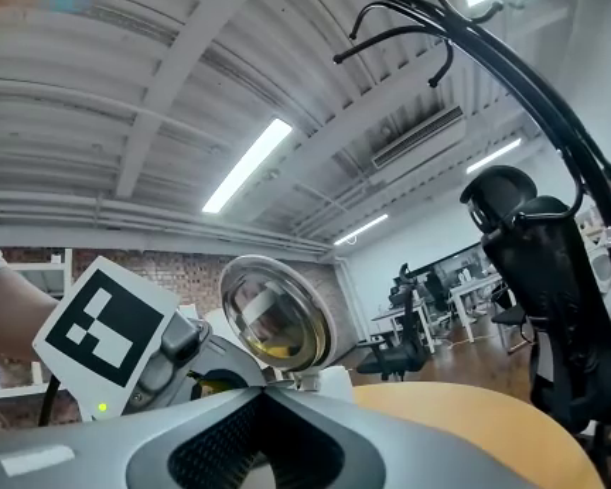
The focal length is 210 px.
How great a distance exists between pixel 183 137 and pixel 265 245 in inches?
92.80

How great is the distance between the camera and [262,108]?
1984 mm

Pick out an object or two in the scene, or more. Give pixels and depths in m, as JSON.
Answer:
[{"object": "lid", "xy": [276, 307], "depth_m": 0.170}]

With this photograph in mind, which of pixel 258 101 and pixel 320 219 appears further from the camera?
pixel 320 219

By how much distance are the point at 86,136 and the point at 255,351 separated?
238.7 cm

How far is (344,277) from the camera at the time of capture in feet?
17.673

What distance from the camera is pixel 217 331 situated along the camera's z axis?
45.9 cm

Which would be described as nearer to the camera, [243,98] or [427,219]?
[243,98]

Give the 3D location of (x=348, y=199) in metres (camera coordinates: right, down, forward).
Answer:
(0.748, -0.774, 3.806)

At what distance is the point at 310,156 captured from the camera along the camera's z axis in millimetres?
2551

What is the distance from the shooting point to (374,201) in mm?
4550

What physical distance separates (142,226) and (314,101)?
231.5 centimetres

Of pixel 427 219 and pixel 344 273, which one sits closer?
pixel 427 219

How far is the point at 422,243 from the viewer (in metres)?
4.618

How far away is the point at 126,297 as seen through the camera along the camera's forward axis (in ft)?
0.315

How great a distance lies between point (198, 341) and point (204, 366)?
0.027 metres

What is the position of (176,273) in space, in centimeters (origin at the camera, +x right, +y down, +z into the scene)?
(-161.2, 32.4, 237.1)

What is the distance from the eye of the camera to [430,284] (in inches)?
177.27
